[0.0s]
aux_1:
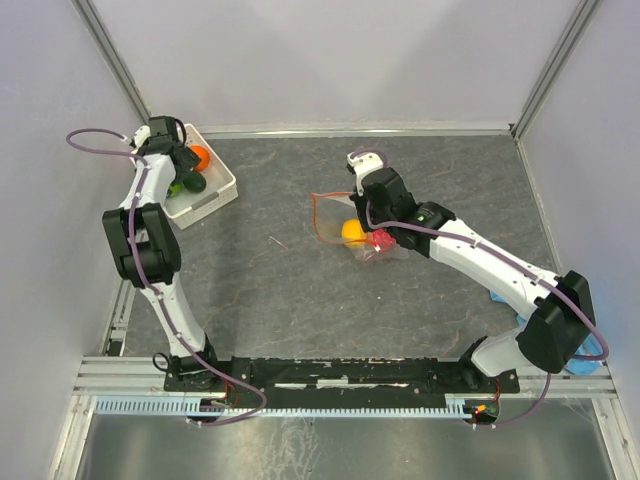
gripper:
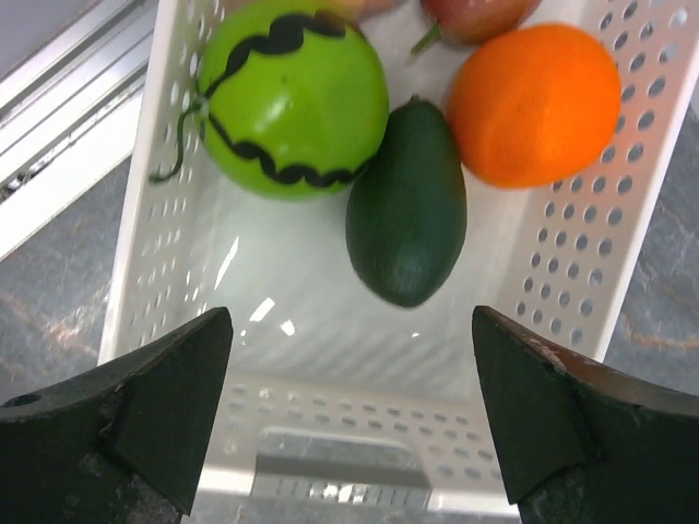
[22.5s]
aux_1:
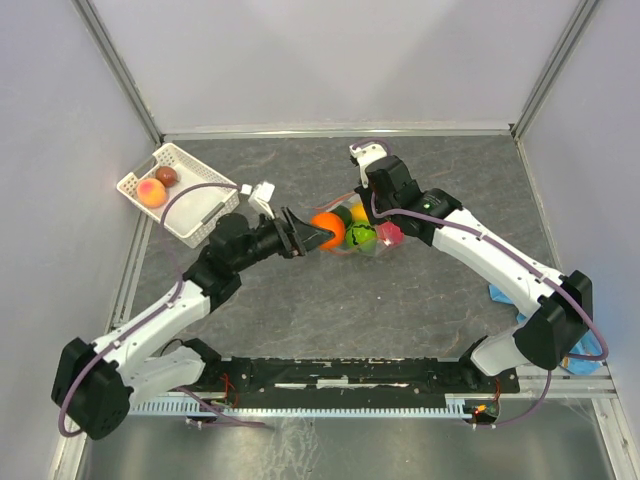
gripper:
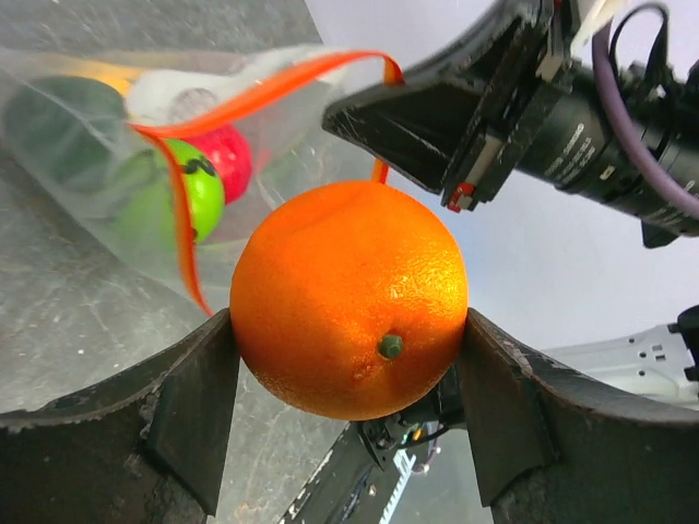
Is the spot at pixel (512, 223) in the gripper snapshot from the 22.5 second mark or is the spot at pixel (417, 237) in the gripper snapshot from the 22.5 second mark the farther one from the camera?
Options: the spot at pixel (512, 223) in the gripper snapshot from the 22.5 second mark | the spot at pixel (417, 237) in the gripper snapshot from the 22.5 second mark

the spot at pixel (512, 223) in the gripper snapshot from the 22.5 second mark

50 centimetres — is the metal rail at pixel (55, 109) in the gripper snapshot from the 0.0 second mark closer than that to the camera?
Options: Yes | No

Yes

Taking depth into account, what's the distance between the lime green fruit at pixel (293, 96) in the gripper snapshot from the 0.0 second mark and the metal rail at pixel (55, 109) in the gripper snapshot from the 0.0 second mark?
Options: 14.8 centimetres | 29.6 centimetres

14.8 centimetres

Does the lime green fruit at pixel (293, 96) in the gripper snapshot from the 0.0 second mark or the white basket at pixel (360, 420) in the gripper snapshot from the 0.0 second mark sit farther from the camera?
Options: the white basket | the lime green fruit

the white basket

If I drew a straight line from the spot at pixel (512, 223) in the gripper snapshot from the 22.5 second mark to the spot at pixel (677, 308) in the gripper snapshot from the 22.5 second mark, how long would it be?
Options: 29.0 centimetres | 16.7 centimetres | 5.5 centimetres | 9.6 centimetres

29.0 centimetres

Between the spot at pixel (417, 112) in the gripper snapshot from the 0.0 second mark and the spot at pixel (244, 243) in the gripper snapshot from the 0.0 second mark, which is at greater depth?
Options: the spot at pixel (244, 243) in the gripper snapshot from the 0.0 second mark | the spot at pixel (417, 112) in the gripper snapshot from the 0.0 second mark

the spot at pixel (244, 243) in the gripper snapshot from the 0.0 second mark

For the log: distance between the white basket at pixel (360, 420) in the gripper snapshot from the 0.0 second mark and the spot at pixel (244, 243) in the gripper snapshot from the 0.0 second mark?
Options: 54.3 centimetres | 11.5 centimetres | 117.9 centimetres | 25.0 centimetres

11.5 centimetres

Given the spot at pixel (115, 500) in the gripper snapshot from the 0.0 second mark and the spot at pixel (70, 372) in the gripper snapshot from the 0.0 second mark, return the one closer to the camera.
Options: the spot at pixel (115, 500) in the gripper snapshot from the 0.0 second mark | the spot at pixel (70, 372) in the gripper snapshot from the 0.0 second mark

the spot at pixel (115, 500) in the gripper snapshot from the 0.0 second mark

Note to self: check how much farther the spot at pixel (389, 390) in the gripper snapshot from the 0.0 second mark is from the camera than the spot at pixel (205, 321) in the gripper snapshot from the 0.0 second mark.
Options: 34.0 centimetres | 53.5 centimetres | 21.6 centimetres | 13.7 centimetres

13.7 centimetres

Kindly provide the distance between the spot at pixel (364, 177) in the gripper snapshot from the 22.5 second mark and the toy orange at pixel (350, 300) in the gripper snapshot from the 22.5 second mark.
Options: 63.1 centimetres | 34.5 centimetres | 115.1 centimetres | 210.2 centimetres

63.1 centimetres

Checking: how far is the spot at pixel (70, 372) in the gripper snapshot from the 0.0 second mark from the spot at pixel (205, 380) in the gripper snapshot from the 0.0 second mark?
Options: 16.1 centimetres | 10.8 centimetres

16.1 centimetres

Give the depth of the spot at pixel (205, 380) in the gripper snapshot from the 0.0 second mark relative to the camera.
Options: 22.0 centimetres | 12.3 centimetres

12.3 centimetres

